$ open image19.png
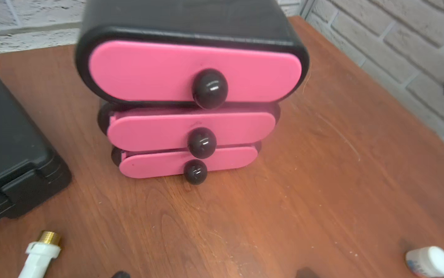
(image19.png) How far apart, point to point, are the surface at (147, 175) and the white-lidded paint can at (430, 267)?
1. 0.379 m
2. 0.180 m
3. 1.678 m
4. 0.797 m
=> 1
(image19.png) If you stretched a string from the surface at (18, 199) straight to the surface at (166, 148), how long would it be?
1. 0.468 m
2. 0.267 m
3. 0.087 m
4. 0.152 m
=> 4
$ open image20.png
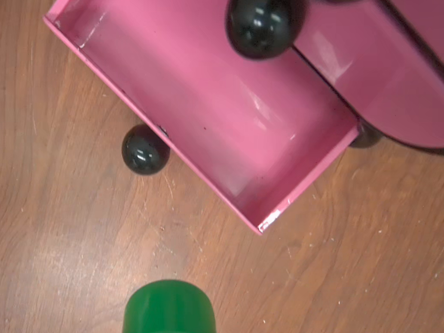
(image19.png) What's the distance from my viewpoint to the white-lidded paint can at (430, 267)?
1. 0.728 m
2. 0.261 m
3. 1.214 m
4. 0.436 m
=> 2
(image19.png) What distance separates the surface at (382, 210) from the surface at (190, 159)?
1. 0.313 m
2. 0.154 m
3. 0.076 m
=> 1
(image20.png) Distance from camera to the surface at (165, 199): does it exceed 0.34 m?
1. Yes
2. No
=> 2
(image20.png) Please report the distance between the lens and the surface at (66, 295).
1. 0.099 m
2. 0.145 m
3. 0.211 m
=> 3
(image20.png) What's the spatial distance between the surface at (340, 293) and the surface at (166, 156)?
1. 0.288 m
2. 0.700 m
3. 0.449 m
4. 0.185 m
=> 4
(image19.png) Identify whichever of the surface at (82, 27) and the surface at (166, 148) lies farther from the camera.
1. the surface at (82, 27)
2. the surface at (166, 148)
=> 2
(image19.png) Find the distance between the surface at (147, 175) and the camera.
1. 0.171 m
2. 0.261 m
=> 2
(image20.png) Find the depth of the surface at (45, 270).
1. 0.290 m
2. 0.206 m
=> 2
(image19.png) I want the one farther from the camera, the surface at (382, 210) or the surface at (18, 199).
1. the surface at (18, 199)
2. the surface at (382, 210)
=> 2
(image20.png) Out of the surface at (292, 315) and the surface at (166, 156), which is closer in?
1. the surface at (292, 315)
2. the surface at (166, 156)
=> 2
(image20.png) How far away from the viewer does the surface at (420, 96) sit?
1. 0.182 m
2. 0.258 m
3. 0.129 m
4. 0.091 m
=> 3
